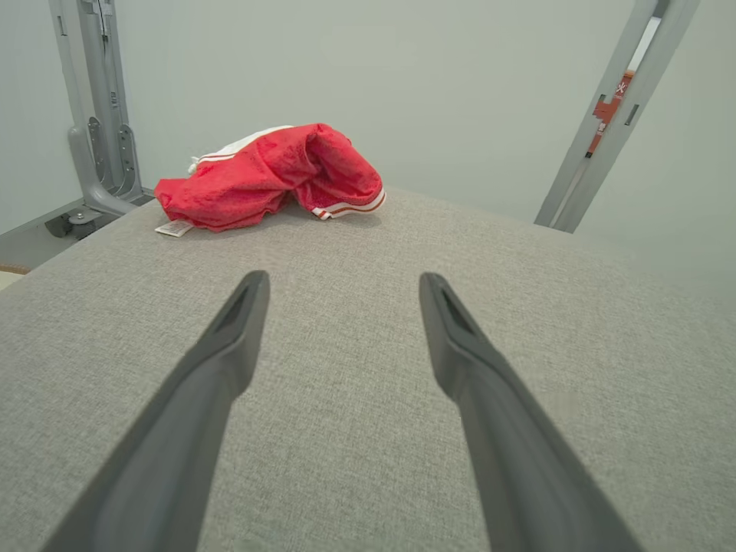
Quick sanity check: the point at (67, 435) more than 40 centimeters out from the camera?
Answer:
No.
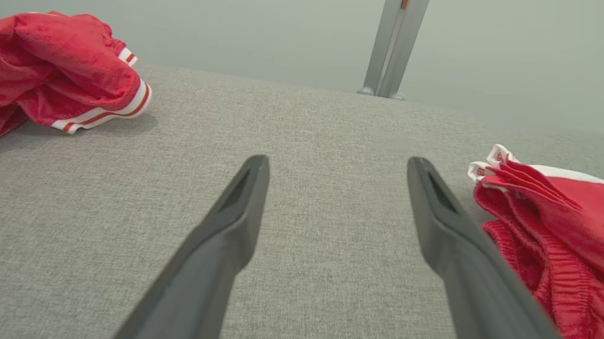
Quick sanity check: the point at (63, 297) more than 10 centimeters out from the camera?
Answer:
Yes.
